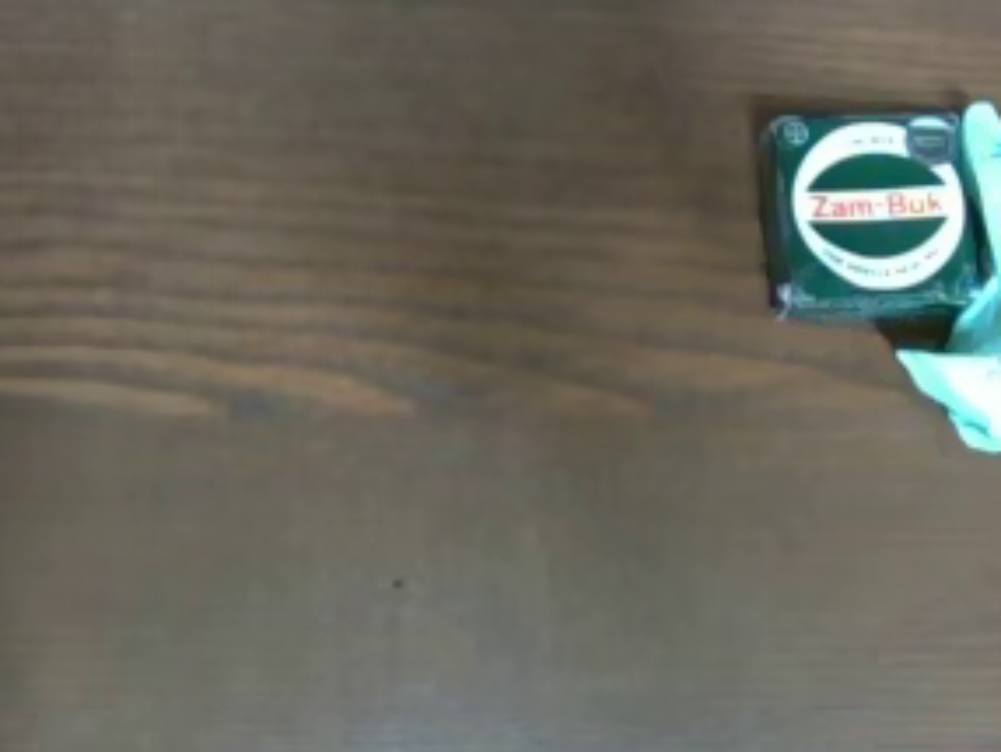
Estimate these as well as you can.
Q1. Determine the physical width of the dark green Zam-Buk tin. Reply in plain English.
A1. That'd be about 6.4 cm.

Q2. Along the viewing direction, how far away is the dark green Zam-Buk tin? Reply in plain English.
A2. 36.1 cm.

